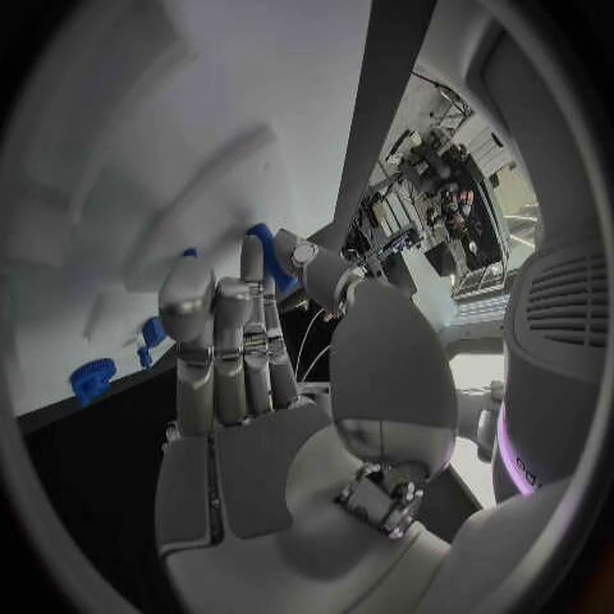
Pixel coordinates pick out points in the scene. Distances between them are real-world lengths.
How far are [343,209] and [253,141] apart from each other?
0.168m

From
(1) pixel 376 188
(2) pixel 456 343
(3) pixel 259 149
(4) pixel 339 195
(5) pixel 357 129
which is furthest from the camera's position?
(2) pixel 456 343

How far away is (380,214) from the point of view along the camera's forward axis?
1.085 meters

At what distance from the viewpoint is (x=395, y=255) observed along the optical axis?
3.953ft

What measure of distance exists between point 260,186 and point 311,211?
3.26 inches

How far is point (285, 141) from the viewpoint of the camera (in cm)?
7.7

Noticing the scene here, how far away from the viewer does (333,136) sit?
90 millimetres

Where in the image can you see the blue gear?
(91,379)

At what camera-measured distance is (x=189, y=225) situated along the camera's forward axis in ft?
0.275

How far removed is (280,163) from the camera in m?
0.089

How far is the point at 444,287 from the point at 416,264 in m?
0.726

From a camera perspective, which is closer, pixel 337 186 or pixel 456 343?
pixel 337 186

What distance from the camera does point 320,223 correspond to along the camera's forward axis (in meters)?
0.208

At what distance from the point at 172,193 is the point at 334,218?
0.199 metres

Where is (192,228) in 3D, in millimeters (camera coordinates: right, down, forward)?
(-66, -37, 87)

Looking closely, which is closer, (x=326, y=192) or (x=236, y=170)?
(x=236, y=170)

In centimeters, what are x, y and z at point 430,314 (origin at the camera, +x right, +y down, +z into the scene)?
(255.0, 12.1, 288.9)

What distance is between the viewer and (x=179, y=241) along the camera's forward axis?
87 millimetres
